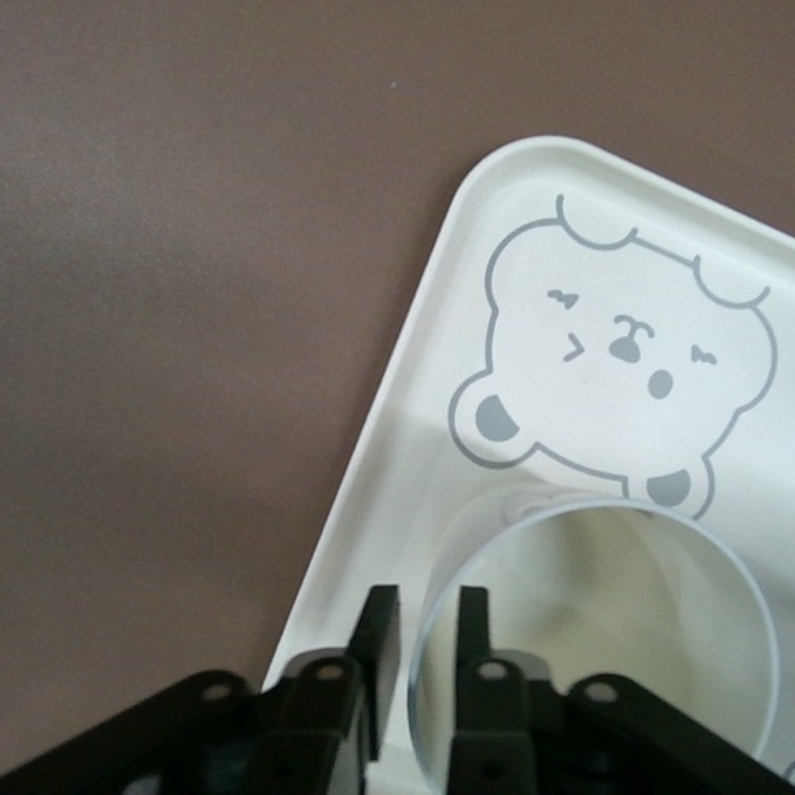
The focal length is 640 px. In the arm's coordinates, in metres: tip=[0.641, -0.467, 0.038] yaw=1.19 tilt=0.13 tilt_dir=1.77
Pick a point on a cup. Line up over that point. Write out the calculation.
Cup: pixel (628, 628)
Where the gripper would land: (427, 647)
Error right in the image ≈ 0.062 m
Error up in the image ≈ -0.007 m, after correcting for the viewing angle (in raw pixels, the point is above the landing spot)
Image right, in the arm's axes = (cos(yaw), sin(yaw)) = (cos(1.19), sin(1.19)) = (0.372, 0.928)
Image up, in the arm's axes = (-sin(yaw), cos(yaw)) = (-0.928, 0.372)
Move = error right × image right + error up × image up = 0.062 × (0.372, 0.928) + (-0.007) × (-0.928, 0.372) = (0.030, 0.055) m
Target = tip + move = (0.641, -0.467) + (0.030, 0.055) = (0.671, -0.412) m
Length of the move = √(0.030² + 0.055²) = 0.063 m
Lined up to begin with (within 0.02 m)? 0.063 ≥ 0.02, so no
